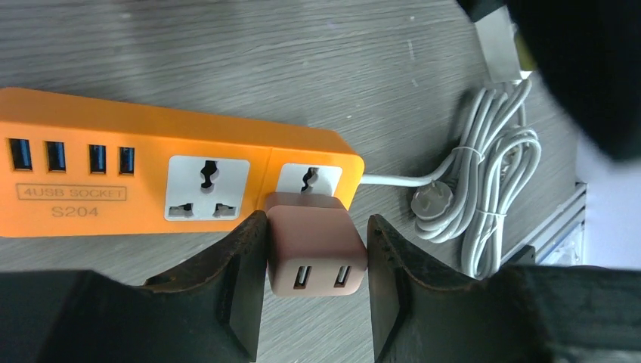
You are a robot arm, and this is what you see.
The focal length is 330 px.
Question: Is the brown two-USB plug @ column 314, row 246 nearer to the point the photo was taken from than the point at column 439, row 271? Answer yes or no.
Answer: no

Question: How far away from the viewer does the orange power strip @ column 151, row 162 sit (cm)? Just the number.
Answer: 12.9

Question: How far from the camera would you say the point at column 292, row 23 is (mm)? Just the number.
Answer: 205

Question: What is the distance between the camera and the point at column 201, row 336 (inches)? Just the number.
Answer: 2.4

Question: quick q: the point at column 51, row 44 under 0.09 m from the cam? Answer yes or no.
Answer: no

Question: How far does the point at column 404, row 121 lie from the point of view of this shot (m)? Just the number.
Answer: 0.278

